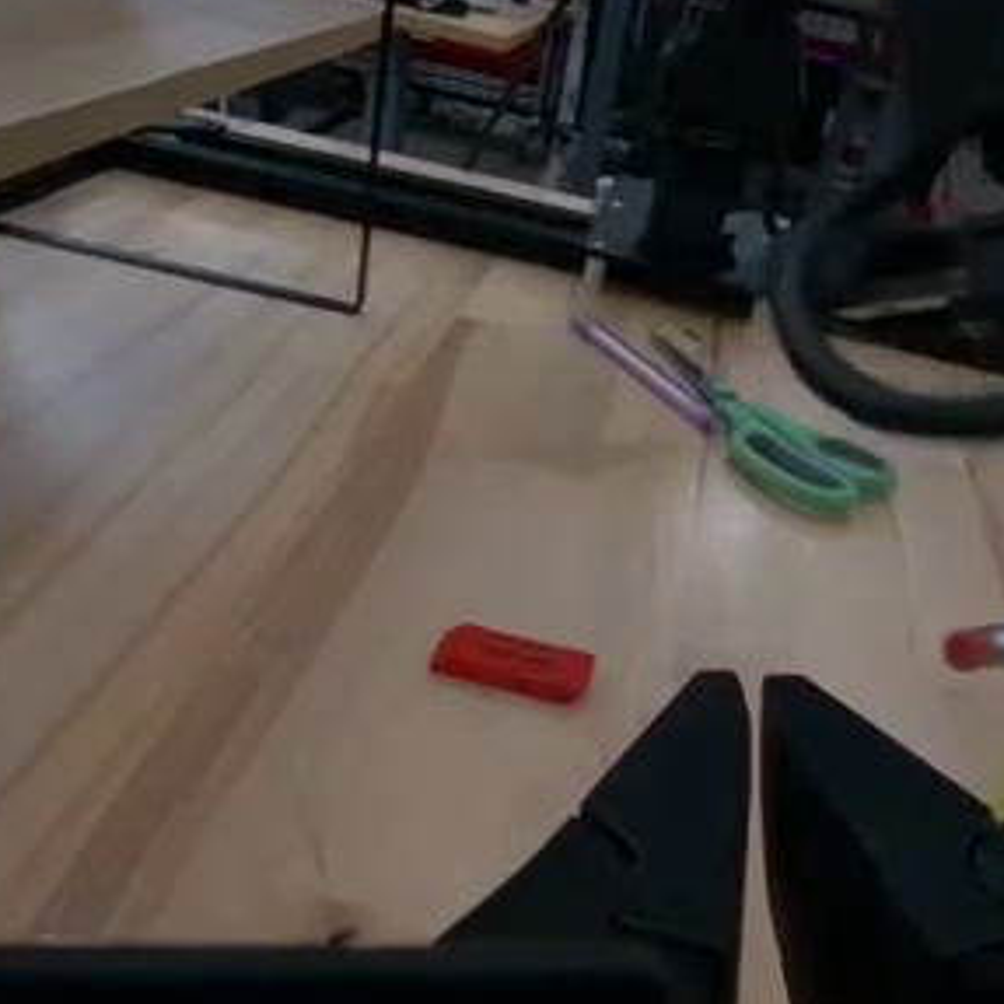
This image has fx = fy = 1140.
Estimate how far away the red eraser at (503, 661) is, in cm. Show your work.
Real span: about 5.1 cm
Edges: (438, 645), (588, 682)
Apparent span = sqrt((588 - 438)^2 + (682 - 645)^2) = 154 px
Distance = focal length * real span / apparent span = 1140 * 5.1 / 154 = 37.8 cm
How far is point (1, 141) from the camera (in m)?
0.26
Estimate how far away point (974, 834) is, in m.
0.07
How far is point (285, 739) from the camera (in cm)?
32.5
